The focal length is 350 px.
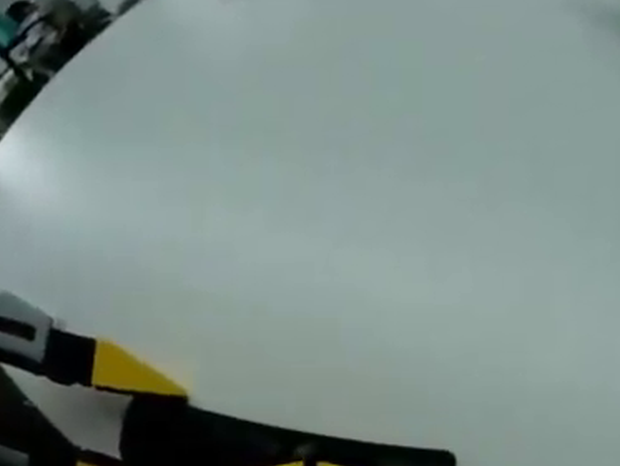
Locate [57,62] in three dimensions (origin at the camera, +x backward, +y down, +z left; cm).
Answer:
(-157.4, -114.0, 150.8)

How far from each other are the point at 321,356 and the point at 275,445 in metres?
0.04

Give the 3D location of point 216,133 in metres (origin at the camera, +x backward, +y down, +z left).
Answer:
(-0.254, -0.077, 0.069)

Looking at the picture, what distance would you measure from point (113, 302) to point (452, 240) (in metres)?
0.20

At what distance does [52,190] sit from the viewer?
0.30 meters

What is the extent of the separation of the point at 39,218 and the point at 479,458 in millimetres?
401

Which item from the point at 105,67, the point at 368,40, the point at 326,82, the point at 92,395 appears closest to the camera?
the point at 92,395

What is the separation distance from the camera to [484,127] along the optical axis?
0.20 meters

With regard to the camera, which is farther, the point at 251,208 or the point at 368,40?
the point at 368,40

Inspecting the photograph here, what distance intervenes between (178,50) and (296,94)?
23.9 cm

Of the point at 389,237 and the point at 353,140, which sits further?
the point at 353,140

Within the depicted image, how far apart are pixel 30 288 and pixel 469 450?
1.087 ft

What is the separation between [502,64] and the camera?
23.7 centimetres

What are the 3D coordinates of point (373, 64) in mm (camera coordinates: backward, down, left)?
(-261, -139, -50)

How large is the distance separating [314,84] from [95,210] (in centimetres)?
20.1

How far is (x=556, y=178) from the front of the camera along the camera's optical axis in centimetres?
17.1

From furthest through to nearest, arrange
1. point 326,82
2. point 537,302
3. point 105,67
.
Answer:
point 105,67 > point 326,82 > point 537,302

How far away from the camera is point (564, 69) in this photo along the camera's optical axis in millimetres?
225

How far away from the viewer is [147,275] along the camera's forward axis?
199mm

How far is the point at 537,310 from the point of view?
0.14m

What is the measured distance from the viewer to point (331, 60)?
0.906ft

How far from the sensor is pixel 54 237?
25.4 centimetres

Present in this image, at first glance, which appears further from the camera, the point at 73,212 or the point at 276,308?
the point at 73,212
